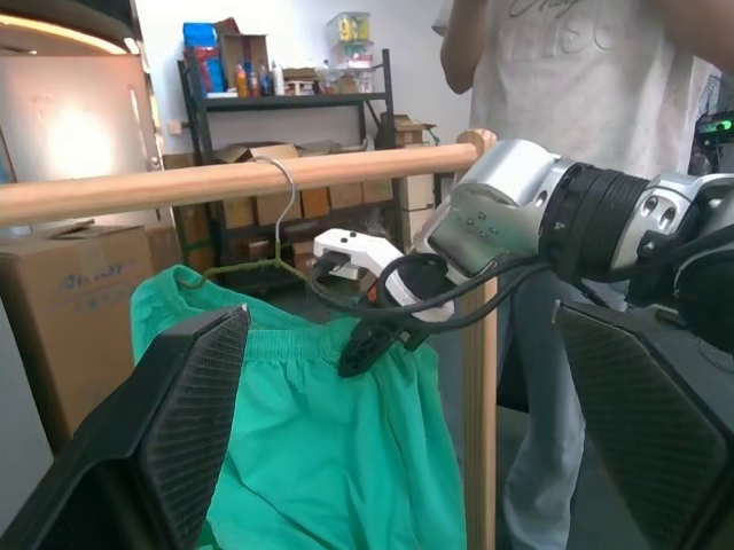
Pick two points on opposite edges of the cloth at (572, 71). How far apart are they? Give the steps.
Actual size ~ 34.9 cm
Edges: (485, 50), (697, 102)
Size in pixels = sqrt((697 - 485)**2 + (102 - 50)**2) = 218 px
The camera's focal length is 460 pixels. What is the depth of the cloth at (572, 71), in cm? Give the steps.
Distance = focal length * actual size / size in pixels = 460 * 34.9 / 218 = 73.6 cm
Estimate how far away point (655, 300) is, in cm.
24.2
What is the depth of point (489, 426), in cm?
52.1
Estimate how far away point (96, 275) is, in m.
1.055
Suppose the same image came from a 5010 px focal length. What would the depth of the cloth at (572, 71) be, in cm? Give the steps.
Distance = focal length * actual size / size in pixels = 5010 * 34.9 / 218 = 802.1 cm
